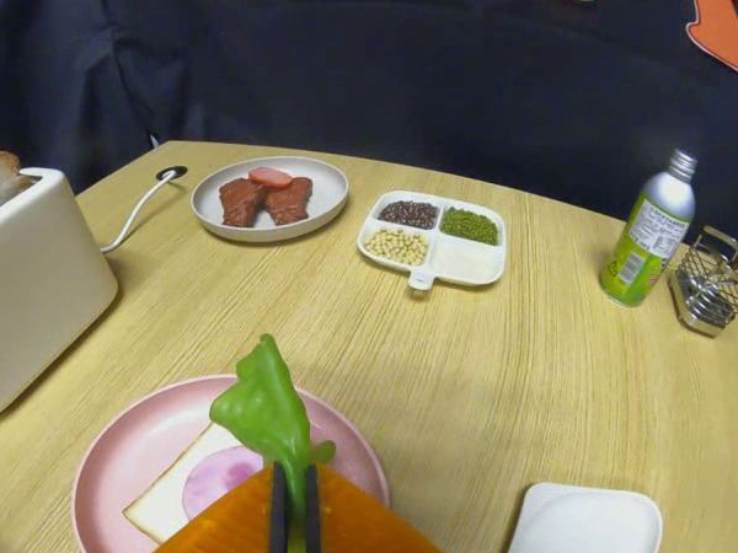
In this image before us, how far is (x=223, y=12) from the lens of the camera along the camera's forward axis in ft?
2.158

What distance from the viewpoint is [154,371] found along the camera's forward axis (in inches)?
11.43

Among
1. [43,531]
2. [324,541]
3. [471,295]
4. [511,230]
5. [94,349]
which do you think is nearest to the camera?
[324,541]

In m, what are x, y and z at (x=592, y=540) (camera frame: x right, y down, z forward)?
(0.167, 0.195, 0.185)

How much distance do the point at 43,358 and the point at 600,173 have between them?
2.598ft

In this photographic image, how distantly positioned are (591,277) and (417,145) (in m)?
0.426

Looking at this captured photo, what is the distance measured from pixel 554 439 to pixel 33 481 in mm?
401

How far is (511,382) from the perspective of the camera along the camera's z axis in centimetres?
30.1

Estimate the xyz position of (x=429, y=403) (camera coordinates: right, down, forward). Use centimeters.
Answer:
(4.8, 10.6, 28.2)

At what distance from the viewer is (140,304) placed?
353mm

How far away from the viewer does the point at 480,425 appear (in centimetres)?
26.8

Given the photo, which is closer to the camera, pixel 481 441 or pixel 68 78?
pixel 481 441

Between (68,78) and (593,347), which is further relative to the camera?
(68,78)

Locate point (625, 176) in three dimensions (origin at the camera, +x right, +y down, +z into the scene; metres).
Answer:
(0.433, -0.196, 0.554)

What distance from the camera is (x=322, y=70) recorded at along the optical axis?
68.0 centimetres

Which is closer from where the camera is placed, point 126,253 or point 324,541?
point 324,541

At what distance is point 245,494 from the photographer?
10.5cm

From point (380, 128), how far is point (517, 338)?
21.45 inches

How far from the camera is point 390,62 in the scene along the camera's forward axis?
61.1cm

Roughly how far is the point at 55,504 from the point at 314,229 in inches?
15.67

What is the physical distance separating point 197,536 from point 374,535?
1.87 inches

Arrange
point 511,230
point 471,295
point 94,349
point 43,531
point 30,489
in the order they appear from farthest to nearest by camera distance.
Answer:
point 511,230
point 471,295
point 94,349
point 30,489
point 43,531

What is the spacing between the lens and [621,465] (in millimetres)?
234
